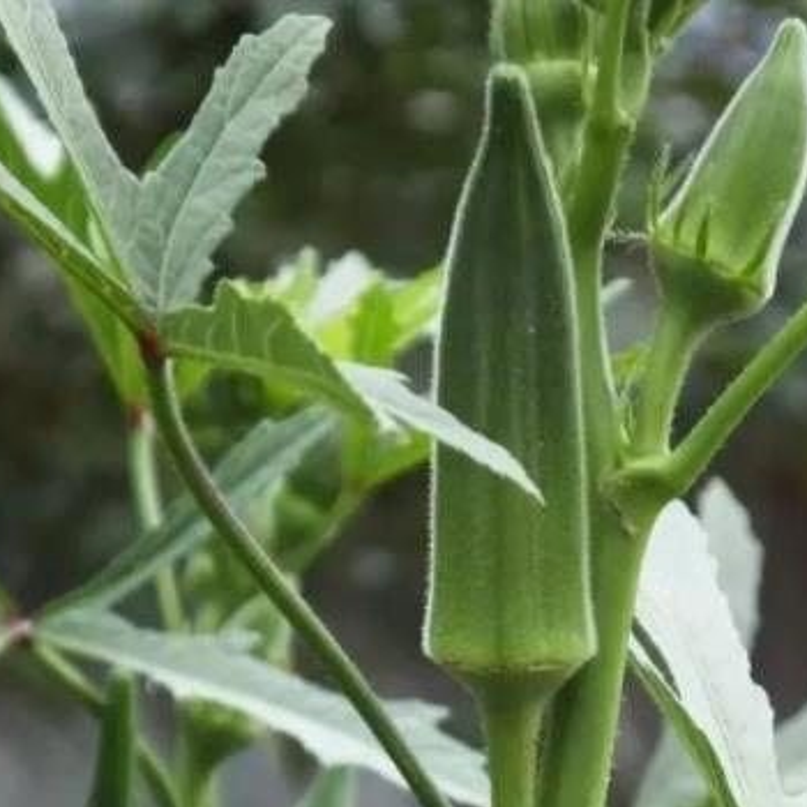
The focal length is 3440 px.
How far from the camera would you say the serrated leaf at [275, 702] is?
Options: 146 centimetres | 309 centimetres | 69 centimetres
Answer: 69 centimetres
what depth is the ridged okra pod at [519, 409] at
Options: 59 centimetres | 17 centimetres | 31 centimetres
Answer: 59 centimetres
Range to the green stalk at [314, 639]?
Options: 58 centimetres | 41 centimetres
Answer: 58 centimetres
Find the depth of pixel [725, 197].
Options: 61 centimetres | 125 centimetres | 29 centimetres
Answer: 61 centimetres
Please determine how far apart the serrated leaf at [275, 702] and pixel [725, 197] are.
Options: 9 centimetres | 15 centimetres
Answer: 15 centimetres
how far away is pixel [185, 275] from the camera in this shot
Options: 59 centimetres | 99 centimetres
Answer: 59 centimetres
